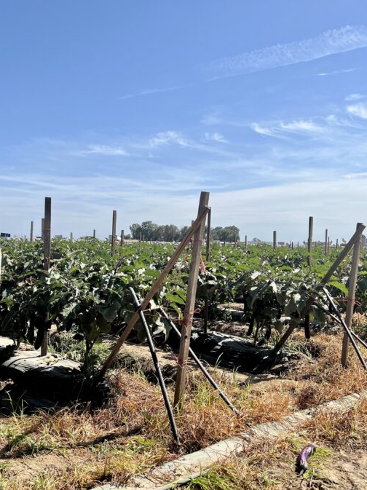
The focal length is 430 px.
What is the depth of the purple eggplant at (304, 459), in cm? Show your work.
Edge pixels: (311, 443), (298, 474)
Real size ≈ 19.7 cm
Size in the image = √((311 - 298)² + (474 - 443)²) = 34 px
Distance from the camera = focal length · real size / size in the image = 430 · 19.7 / 34 = 249.1 cm
